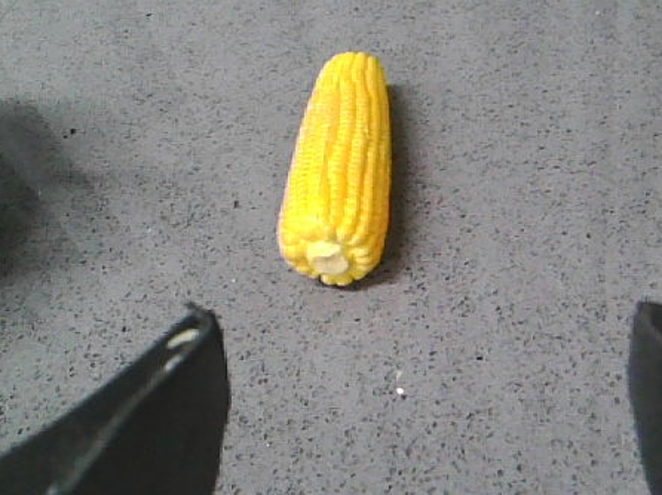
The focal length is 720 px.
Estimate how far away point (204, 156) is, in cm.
44.5
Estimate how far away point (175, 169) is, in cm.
44.0
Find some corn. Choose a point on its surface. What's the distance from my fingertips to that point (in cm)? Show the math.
Where the fingertips would meet: at (427, 356), depth ≈ 11.7 cm
Corn: at (336, 203), depth ≈ 33.4 cm
Forward = object depth - fingertip depth = 33.4 - 11.7 = 21.7 cm
Right of the fingertips ≈ -4.1 cm
Down from the fingertips ≈ -1.1 cm
Total distance = √(forward² + right² + down²) = √(21.7² + (-4.1)² + (-1.1)²) = 22.1 cm
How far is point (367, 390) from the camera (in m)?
0.316
